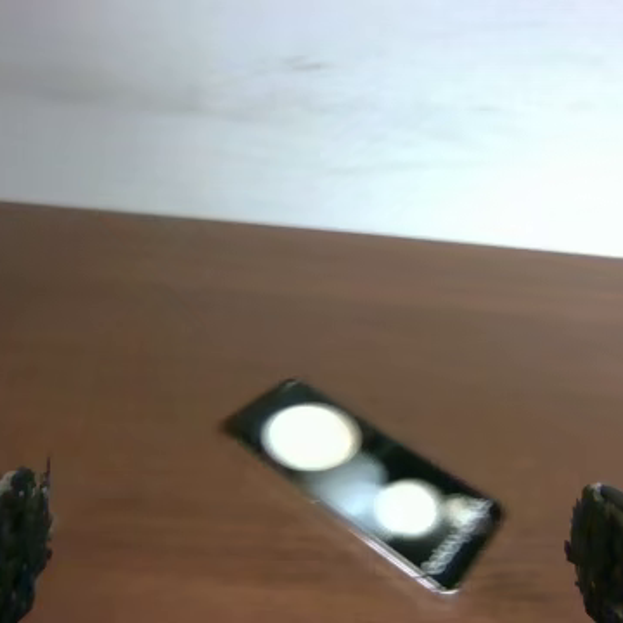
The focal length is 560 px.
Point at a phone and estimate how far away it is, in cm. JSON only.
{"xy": [426, 520], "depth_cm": 30.9}
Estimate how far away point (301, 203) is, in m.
0.618
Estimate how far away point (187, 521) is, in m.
0.303
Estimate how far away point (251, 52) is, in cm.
54.0
